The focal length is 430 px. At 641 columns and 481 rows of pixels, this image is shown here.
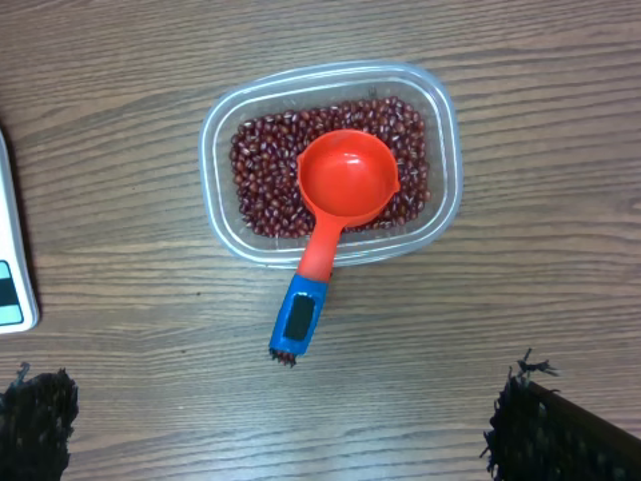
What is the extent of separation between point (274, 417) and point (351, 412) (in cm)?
6.4

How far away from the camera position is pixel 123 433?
36.4 centimetres

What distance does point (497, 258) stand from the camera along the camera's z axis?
340 millimetres

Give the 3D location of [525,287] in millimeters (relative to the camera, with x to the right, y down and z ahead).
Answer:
(155, 36, 341)

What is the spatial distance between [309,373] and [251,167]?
0.561ft

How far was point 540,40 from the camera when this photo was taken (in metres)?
0.33

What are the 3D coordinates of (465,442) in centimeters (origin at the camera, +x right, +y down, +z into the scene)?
(11.4, 16.1, 35.2)

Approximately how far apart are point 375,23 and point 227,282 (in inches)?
9.12

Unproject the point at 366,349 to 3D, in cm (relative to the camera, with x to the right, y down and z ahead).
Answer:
(3.6, 8.7, 34.9)

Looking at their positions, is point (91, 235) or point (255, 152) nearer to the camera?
point (255, 152)

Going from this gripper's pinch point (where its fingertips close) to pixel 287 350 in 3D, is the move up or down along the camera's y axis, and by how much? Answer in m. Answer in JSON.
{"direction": "down", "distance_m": 0.030}

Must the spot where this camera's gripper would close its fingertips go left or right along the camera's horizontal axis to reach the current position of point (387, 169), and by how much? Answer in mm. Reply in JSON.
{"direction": "right", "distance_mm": 50}

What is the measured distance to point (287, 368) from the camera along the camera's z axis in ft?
1.16

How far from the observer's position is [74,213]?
35.0 centimetres

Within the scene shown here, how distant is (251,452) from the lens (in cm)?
36.0

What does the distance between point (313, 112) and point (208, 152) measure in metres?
0.08

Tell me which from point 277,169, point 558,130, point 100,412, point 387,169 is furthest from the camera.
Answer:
point 100,412

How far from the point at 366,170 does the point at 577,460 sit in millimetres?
228

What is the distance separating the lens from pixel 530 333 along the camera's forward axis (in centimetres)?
34.3

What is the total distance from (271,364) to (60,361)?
18.6cm

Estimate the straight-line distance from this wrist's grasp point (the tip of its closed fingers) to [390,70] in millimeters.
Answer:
219

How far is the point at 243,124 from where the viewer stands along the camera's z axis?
294 mm

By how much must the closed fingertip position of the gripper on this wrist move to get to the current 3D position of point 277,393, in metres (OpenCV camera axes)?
(-0.029, 0.091, 0.261)

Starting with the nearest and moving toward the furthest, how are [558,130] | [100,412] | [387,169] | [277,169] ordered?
[387,169] < [277,169] < [558,130] < [100,412]

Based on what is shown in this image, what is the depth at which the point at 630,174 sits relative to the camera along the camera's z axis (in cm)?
33.1

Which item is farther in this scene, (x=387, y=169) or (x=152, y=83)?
(x=152, y=83)

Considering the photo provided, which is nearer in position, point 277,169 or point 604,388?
point 277,169
